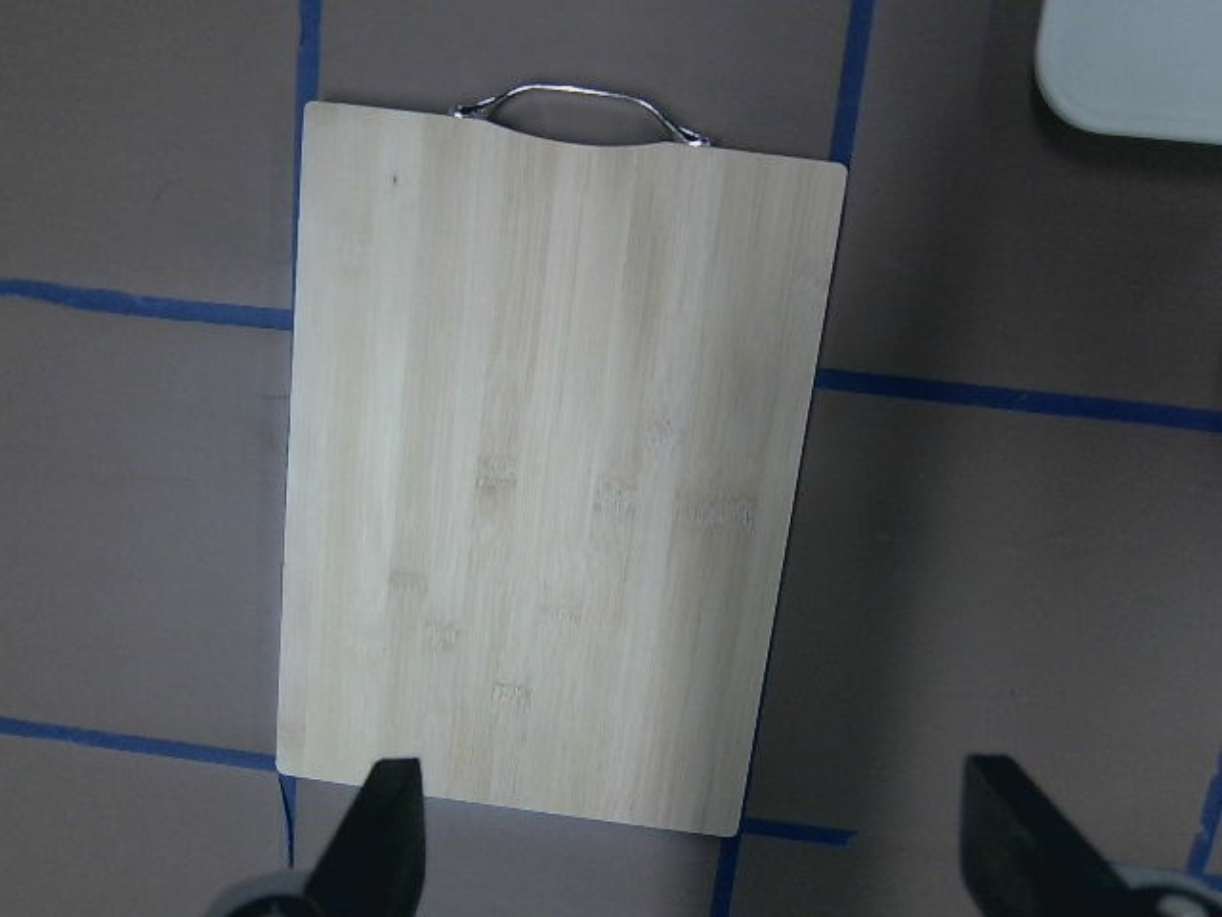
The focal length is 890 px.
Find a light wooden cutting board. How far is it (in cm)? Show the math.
Location: (558, 339)
Endpoints: (493, 804), (575, 146)
Size in the image = sqrt((575 - 493)^2 + (804 - 146)^2) = 663 px
Actual size ≈ 32.6 cm
Distance = focal length * actual size / size in the image = 890 * 32.6 / 663 = 43.8 cm
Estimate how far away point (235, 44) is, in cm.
39.8
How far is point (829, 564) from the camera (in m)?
0.43
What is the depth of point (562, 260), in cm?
40.2
